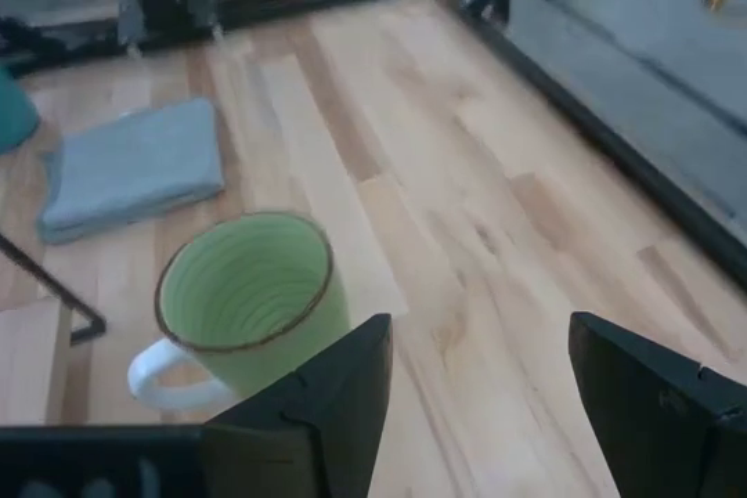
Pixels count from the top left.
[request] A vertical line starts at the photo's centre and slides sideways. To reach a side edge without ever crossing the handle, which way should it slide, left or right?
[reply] Right.
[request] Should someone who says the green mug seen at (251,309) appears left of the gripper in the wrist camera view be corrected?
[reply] No.
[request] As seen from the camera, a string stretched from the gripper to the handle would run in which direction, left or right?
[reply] Left.
